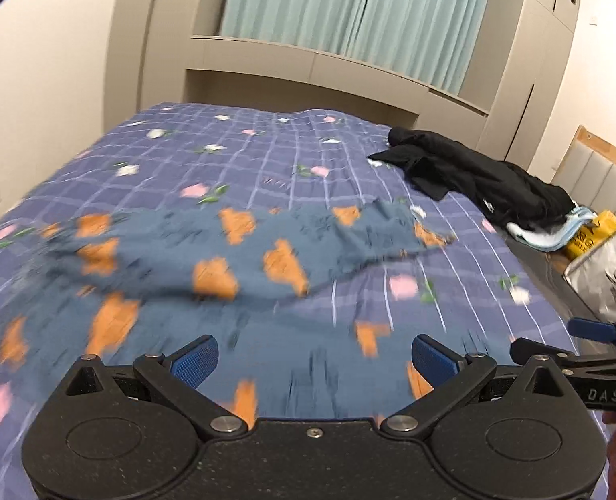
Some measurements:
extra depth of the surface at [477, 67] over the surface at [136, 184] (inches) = 47.3
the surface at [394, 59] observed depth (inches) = 70.4
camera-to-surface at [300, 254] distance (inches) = 16.4
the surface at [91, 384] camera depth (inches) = 2.8
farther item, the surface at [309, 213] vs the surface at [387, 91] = surface at [387, 91]
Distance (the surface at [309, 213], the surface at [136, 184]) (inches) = 12.5
